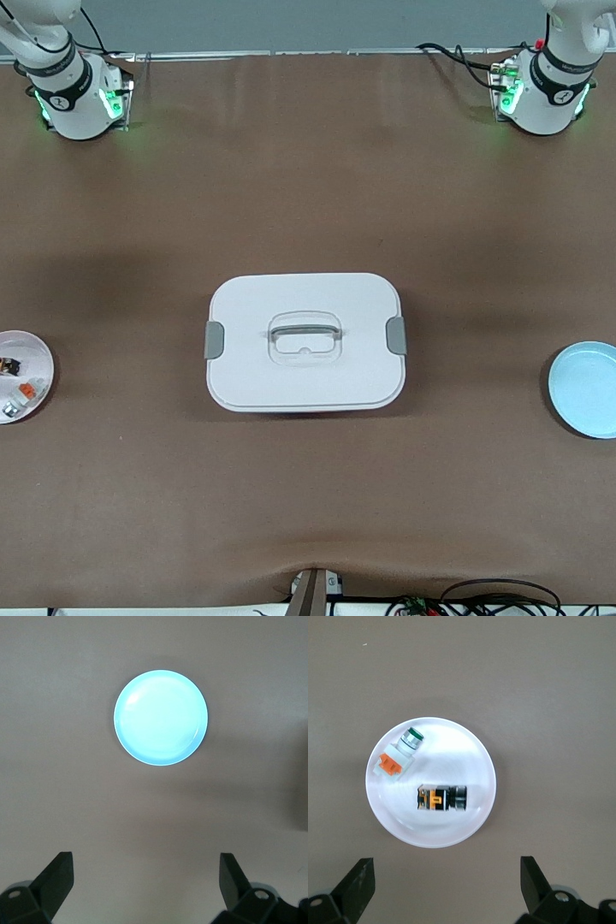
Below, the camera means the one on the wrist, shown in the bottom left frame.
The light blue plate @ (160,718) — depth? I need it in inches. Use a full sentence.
The light blue plate @ (160,718) appears at a camera distance of 19.8 inches.
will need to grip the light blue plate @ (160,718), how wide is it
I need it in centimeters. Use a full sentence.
The width of the light blue plate @ (160,718) is 18.6 centimeters.
